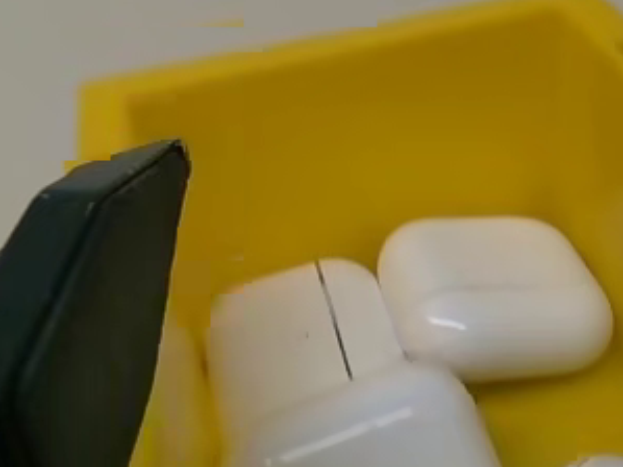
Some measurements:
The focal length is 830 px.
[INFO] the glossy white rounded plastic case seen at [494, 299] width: 5.2 centimeters
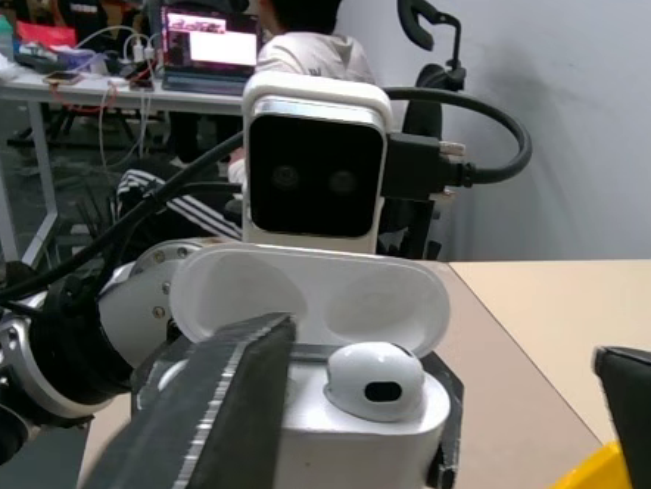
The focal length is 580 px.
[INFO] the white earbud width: 2.1 centimeters
